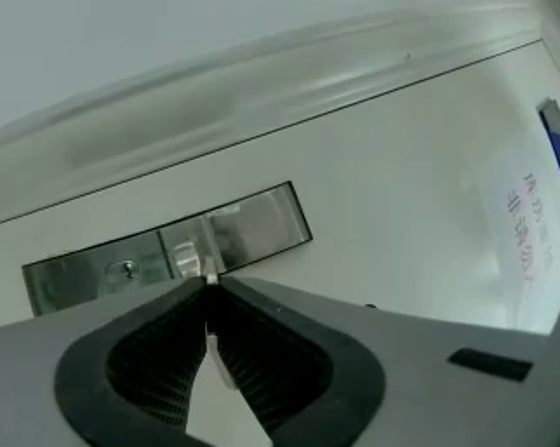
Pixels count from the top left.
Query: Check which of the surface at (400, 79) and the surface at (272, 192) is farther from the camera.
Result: My answer is the surface at (400, 79).
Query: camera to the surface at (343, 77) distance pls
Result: Depth: 30.6 centimeters.
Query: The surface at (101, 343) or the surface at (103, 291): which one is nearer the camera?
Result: It looks like the surface at (101, 343) is nearer.
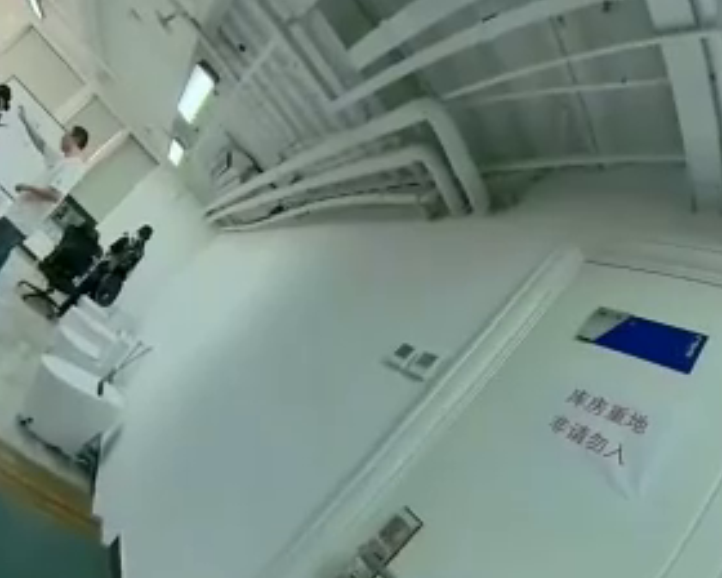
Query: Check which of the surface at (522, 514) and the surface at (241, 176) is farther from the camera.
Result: My answer is the surface at (241, 176).
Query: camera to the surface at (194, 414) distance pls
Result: Depth: 187.8 centimeters.
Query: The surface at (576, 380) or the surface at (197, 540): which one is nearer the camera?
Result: It looks like the surface at (576, 380) is nearer.
